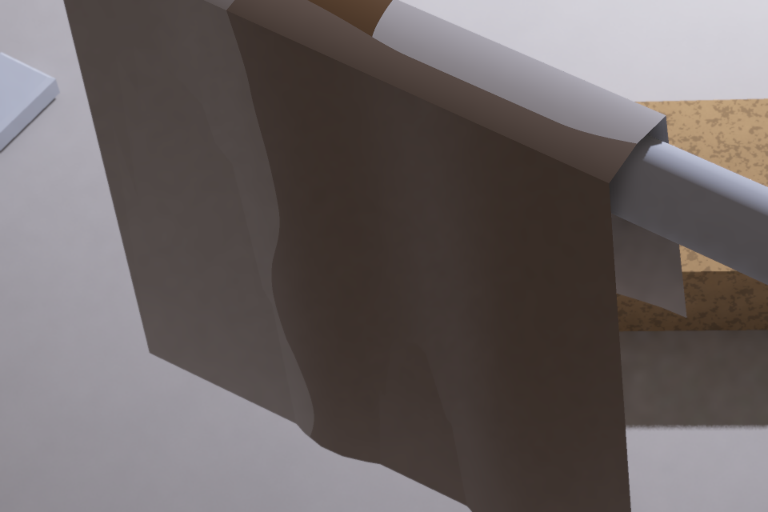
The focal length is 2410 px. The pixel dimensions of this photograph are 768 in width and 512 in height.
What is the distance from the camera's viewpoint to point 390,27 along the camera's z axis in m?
0.638

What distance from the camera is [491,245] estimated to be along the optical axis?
2.123ft

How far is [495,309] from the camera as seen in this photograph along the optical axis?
66.7cm

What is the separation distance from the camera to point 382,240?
68.6 centimetres

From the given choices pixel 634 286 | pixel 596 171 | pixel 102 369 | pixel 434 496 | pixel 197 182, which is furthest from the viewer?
pixel 102 369

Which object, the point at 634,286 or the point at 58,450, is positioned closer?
the point at 634,286

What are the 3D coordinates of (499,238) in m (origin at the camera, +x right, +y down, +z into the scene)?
(0.031, -0.005, 0.643)

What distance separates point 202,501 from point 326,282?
0.150m

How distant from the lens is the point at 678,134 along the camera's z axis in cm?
87.3

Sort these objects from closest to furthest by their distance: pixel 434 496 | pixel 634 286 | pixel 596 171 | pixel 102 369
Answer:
1. pixel 596 171
2. pixel 634 286
3. pixel 434 496
4. pixel 102 369

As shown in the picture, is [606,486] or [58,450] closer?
[606,486]

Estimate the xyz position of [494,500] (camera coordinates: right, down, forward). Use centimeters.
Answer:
(3.4, 7.5, 74.0)

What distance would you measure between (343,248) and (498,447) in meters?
0.077

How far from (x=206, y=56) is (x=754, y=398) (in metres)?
0.261

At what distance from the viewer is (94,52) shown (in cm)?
71.2

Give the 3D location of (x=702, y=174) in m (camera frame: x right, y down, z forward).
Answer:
(0.079, -0.020, 0.595)

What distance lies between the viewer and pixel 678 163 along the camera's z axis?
59.8 cm

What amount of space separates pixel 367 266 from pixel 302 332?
0.053 meters

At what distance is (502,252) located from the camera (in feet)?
2.120

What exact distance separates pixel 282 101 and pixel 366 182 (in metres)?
0.033

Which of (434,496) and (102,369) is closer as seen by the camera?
(434,496)

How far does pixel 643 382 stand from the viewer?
84.5 cm

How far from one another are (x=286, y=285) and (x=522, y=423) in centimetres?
8.7
